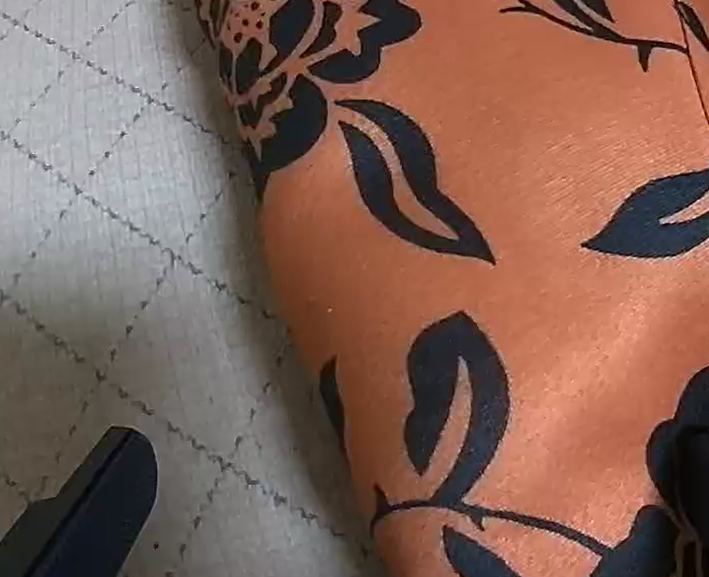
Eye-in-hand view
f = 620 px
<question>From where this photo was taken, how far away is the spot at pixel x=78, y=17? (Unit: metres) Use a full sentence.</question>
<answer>The spot at pixel x=78, y=17 appears at a camera distance of 0.180 m.</answer>
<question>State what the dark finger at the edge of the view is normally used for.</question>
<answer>Gripping objects</answer>
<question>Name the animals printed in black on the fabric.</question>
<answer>No animals; they're flowers and leaves</answer>
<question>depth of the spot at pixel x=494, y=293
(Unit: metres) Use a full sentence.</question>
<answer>The camera sees the spot at pixel x=494, y=293 at a depth of 0.097 m.</answer>
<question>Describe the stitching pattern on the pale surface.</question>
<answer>Diamond-shaped quilting</answer>
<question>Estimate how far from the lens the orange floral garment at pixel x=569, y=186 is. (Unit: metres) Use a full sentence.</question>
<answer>The orange floral garment at pixel x=569, y=186 appears at a camera distance of 0.101 m.</answer>
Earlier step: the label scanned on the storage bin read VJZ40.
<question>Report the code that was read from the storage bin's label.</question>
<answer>The storage bin's label read VJZ40.</answer>
